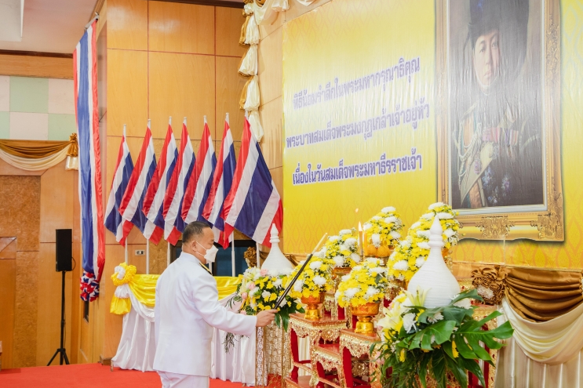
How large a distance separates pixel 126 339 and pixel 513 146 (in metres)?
5.54

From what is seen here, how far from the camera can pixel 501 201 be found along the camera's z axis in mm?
4346

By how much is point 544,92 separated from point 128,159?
18.8ft

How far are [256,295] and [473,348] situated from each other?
2.54m

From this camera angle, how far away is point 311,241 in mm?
6731

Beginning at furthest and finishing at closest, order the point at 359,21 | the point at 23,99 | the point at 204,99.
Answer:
the point at 23,99 → the point at 204,99 → the point at 359,21

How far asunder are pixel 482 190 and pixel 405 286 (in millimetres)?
842

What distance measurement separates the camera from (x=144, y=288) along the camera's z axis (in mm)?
8183

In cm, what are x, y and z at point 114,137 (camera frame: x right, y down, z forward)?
(-226, -72, 885)

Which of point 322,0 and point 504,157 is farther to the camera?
point 322,0

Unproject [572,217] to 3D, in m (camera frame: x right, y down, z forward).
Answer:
(1.60, 0.13, 3.86)

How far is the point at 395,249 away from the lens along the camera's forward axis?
4.14 metres

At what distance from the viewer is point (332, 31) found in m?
6.48

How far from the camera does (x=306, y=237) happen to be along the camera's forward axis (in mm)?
6818

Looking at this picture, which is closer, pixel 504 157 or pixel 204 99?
pixel 504 157

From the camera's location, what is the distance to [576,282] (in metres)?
3.75

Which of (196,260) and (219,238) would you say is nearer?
(196,260)

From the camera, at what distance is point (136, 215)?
847cm

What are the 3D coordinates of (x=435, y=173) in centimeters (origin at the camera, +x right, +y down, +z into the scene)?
(105, -15, 497)

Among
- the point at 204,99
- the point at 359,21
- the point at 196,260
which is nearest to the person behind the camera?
the point at 196,260

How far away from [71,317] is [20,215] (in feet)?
6.92

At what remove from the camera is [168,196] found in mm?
8050

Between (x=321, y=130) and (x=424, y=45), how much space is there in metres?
1.73
